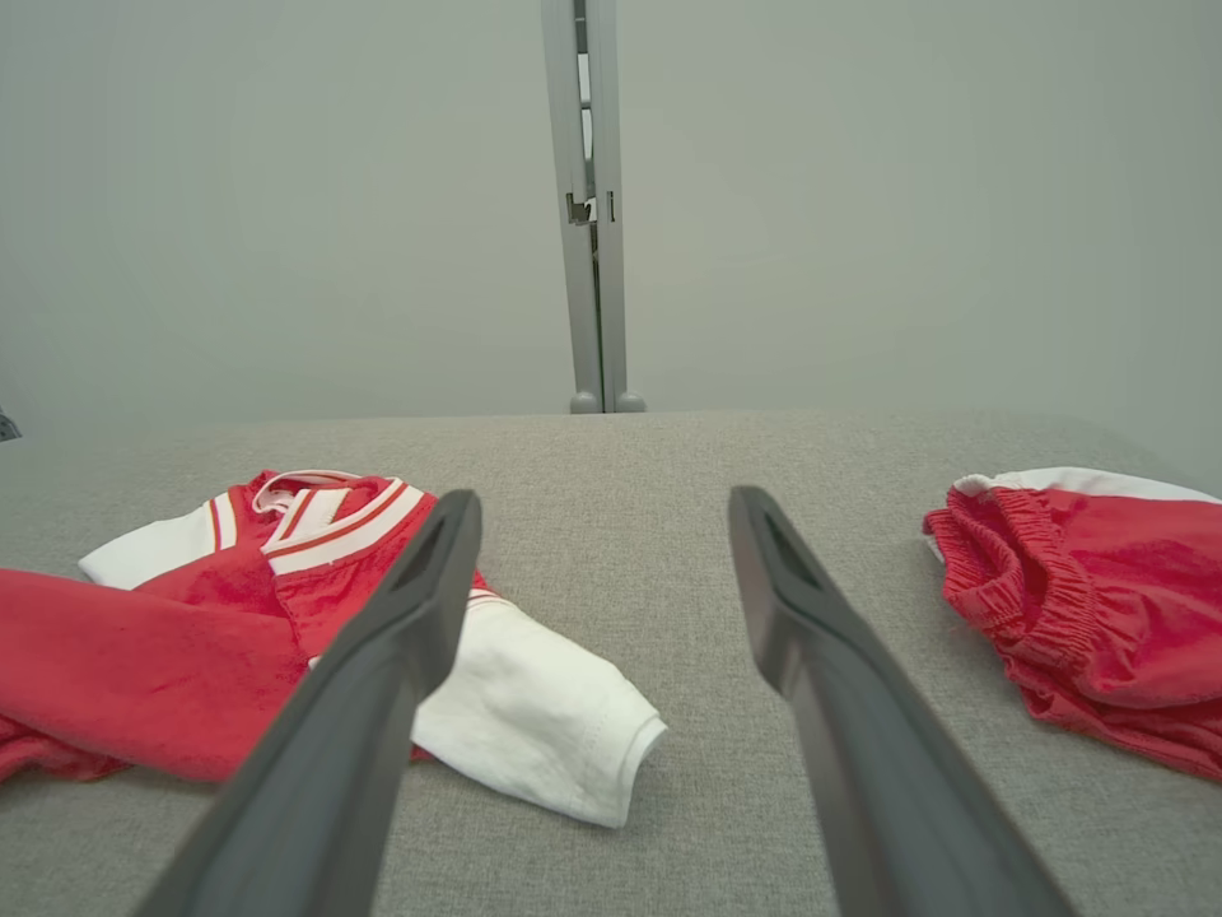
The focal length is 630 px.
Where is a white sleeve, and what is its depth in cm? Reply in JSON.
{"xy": [539, 724], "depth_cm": 23.1}
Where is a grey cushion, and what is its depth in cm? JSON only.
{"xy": [601, 488], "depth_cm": 41.1}
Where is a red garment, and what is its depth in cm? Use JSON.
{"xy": [1184, 645], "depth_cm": 24.3}
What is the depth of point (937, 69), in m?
0.646
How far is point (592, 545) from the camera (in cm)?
35.8
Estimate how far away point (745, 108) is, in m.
0.692
